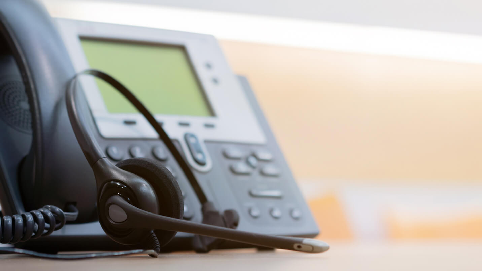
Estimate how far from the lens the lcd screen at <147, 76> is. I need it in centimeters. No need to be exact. 47 cm
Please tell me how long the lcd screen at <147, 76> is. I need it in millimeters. 113 mm
